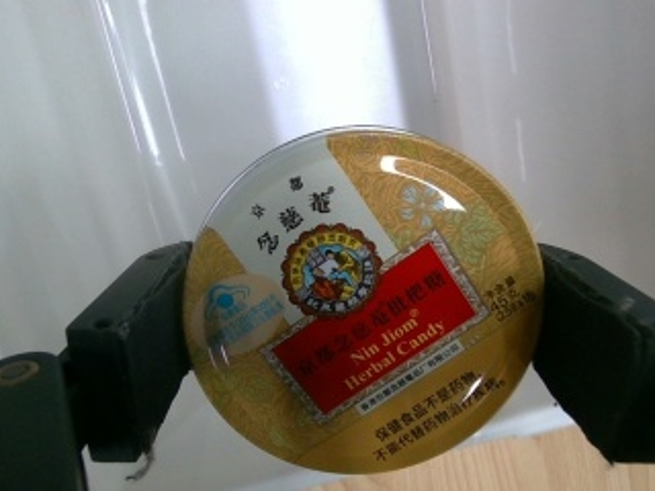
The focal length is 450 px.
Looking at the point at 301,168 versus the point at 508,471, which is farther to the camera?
the point at 508,471

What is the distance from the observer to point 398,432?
8.4cm

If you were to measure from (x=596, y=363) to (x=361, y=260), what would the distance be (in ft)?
0.138

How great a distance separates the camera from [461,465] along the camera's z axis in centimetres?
27.2

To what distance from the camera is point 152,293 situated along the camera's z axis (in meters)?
0.074

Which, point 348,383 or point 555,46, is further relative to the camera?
point 555,46

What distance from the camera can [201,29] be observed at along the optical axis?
0.203 meters

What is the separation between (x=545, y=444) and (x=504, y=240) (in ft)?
0.840

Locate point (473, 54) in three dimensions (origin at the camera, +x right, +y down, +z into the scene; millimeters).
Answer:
(72, -95, 220)

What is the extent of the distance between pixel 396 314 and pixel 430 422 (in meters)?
0.023

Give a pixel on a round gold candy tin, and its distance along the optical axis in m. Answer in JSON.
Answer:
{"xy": [363, 301], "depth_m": 0.079}

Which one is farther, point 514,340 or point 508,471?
point 508,471

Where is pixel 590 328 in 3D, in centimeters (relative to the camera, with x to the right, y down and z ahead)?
(4.4, 1.4, 7.4)

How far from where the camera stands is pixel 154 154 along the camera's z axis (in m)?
0.212

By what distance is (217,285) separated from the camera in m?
0.078

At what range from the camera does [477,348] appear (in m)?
0.082

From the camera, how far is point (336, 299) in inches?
3.09

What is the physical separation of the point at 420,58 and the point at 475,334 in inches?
6.88
